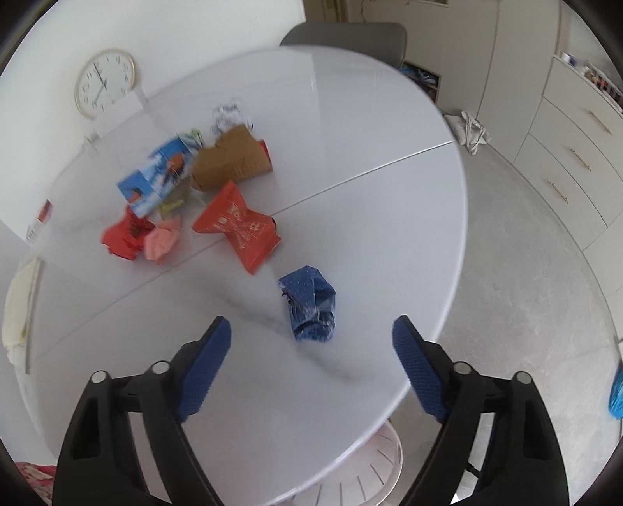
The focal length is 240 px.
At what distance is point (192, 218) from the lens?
231 mm

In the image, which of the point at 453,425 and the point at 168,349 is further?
the point at 168,349

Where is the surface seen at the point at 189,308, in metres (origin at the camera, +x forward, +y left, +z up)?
(0.184, 0.103, -0.044)

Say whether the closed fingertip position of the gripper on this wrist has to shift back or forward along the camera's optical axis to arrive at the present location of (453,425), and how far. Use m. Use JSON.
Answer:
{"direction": "back", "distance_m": 0.084}

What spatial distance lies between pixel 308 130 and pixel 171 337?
0.904 ft

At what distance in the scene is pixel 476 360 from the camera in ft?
2.383

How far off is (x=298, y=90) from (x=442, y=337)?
3.033 ft

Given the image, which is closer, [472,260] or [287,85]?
[287,85]

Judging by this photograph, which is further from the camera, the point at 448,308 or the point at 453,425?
the point at 448,308

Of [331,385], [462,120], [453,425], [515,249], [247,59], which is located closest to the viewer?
[453,425]

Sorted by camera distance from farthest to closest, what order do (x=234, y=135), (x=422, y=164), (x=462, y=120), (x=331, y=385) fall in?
1. (x=462, y=120)
2. (x=422, y=164)
3. (x=234, y=135)
4. (x=331, y=385)

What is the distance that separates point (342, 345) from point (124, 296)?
22.8 cm

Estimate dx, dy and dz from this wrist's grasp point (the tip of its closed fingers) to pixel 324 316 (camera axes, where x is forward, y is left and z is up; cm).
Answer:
(1.5, -0.7, 0.0)

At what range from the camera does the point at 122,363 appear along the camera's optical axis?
0.541ft

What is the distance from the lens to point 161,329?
0.178m

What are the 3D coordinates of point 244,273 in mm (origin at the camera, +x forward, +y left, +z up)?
(193, 55, -13)

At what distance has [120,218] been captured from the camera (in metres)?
0.259

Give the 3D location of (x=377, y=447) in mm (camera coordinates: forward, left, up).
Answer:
(351, -132, -378)

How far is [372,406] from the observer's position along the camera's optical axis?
13.4 centimetres

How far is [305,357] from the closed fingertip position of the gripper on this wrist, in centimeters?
4.3

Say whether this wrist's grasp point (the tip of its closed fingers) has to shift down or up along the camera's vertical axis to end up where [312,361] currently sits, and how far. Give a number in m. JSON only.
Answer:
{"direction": "down", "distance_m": 0.035}

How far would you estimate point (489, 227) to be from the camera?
3.211ft

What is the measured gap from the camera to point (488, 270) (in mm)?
884

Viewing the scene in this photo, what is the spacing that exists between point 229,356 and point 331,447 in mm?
99

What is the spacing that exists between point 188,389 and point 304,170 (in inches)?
8.81

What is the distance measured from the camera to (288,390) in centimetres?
14.6

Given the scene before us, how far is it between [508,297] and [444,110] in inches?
58.40
